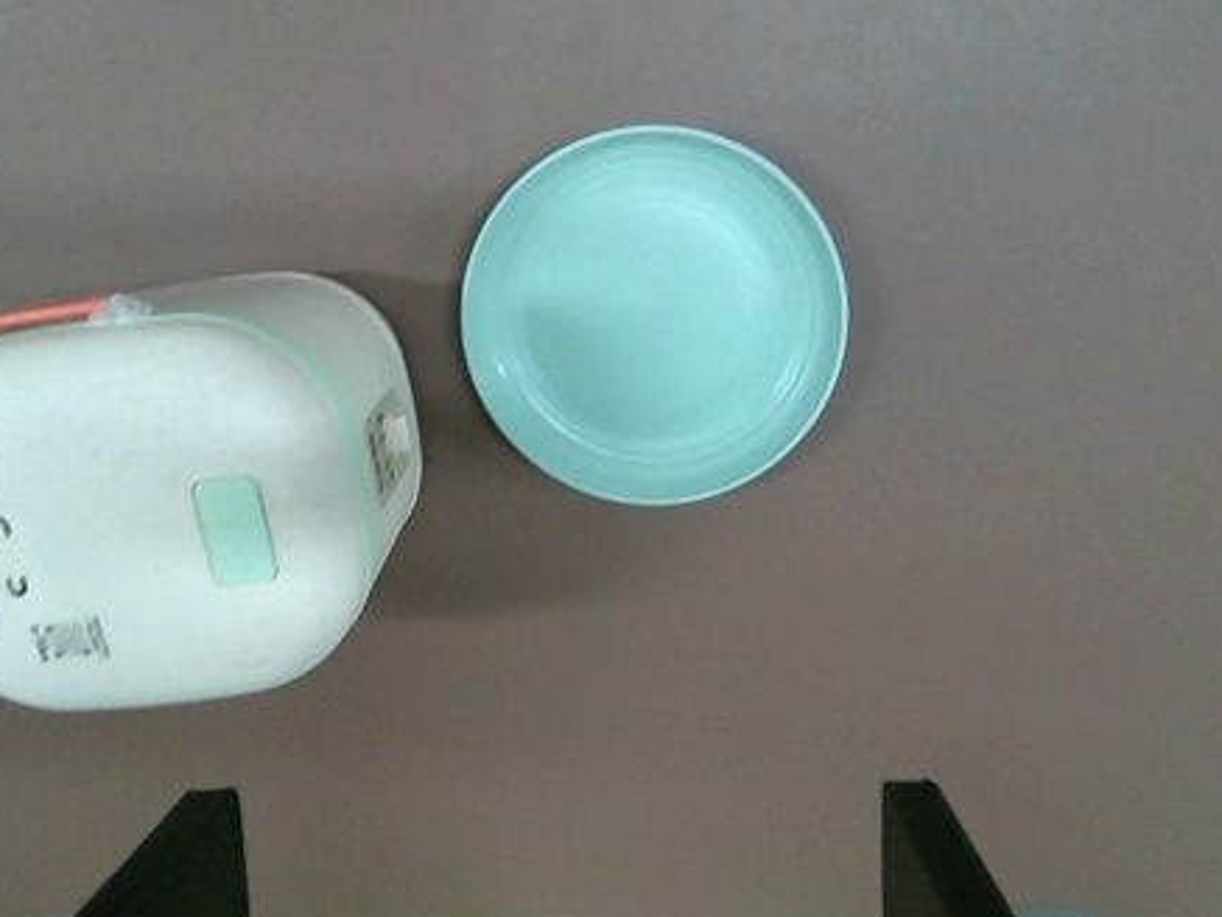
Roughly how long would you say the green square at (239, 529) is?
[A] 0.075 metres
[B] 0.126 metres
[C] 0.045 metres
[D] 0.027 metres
C
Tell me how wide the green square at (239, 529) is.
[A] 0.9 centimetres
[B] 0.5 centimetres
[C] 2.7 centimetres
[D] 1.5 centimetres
C
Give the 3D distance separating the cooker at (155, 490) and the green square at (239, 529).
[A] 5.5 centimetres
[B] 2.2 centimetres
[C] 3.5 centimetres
C
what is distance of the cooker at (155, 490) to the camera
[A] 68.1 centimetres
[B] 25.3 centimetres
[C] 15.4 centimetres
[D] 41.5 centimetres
D
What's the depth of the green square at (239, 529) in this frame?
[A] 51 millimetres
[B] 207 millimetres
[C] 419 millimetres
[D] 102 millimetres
C
